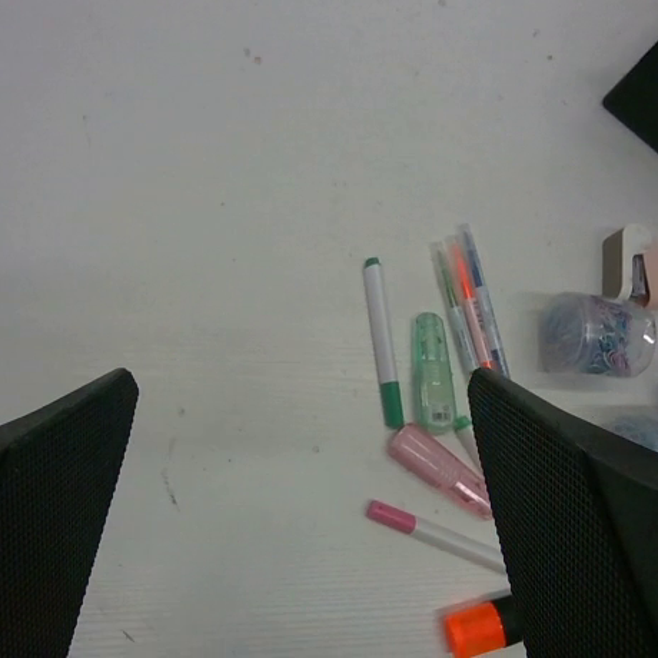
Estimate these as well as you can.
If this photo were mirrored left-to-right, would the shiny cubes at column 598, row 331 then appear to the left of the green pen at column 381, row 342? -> yes
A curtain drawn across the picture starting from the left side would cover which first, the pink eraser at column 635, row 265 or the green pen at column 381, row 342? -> the green pen
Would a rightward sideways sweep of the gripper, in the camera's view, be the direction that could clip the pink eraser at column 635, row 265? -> yes
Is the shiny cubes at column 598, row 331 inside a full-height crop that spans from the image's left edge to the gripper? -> no
